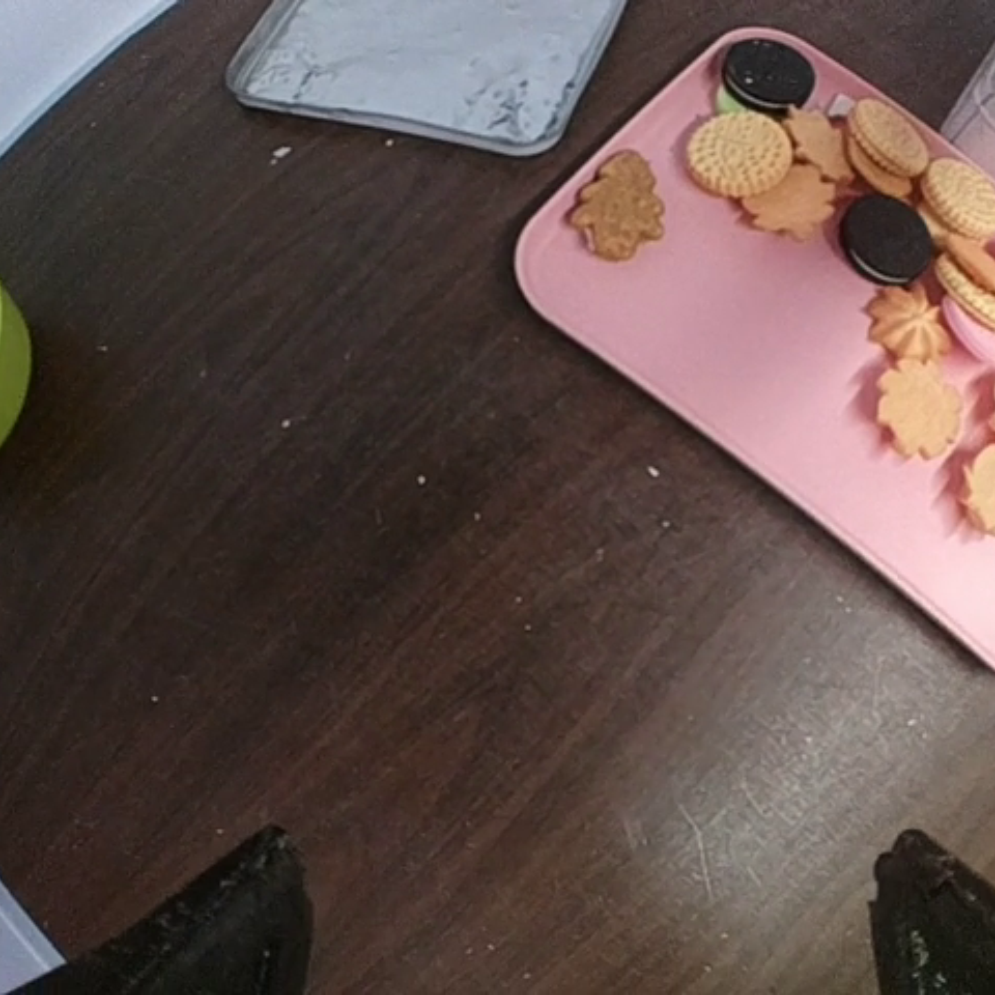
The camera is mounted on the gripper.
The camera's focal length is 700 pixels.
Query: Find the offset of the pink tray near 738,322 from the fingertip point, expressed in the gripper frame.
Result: Right: 62 millimeters / up: 46 millimeters / forward: 232 millimeters
